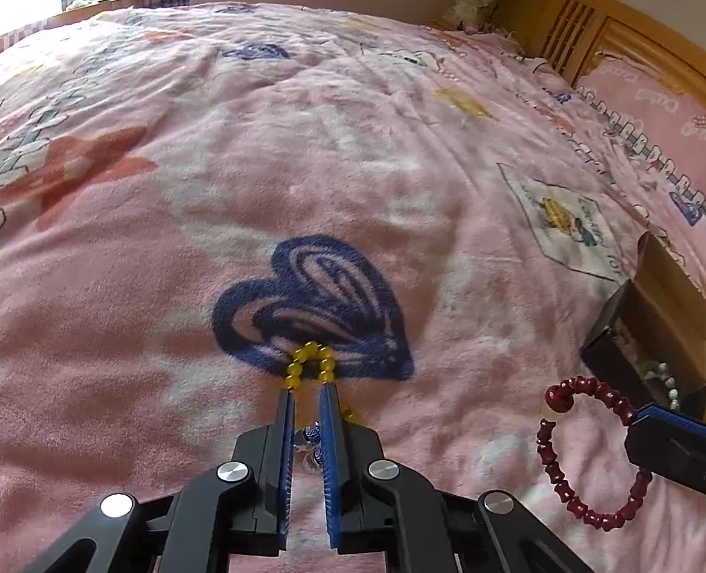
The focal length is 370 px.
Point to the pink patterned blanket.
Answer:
(185,235)

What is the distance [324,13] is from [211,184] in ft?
3.389

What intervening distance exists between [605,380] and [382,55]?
0.728 metres

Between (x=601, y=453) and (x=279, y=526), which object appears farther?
(x=601, y=453)

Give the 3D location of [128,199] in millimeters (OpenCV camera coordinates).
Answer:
(-167, -70, 240)

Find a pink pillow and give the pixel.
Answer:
(668, 132)

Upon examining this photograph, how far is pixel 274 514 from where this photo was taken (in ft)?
0.219

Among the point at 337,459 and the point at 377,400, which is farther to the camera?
the point at 377,400

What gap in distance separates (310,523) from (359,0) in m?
1.962

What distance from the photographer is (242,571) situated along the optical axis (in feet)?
0.410

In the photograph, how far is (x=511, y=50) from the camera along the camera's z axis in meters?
1.157

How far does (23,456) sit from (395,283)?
0.255 m

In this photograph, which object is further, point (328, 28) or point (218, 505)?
point (328, 28)

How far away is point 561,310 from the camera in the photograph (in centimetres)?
28.0

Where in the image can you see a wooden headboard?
[601, 18]

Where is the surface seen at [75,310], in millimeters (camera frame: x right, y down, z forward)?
(-164, 12, 176)

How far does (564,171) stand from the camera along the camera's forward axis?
1.597 feet

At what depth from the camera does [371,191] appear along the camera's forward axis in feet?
1.017

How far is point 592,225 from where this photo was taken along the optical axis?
1.348 feet

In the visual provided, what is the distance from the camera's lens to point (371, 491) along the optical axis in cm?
7.3
